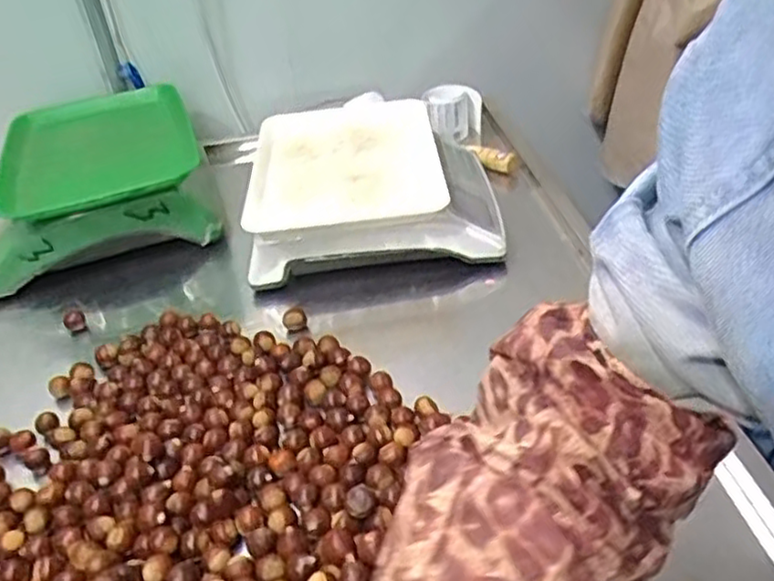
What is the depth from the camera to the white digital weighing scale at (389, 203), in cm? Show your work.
Edges: (240, 222), (503, 222)
Actual span parallel to the image plane ~ 32.1 cm
Apparent span = 503 - 240 = 263 px
Focal length ~ 710 px
Depth = focal length * actual span / apparent span = 710 * 32.1 / 263 = 86.7 cm
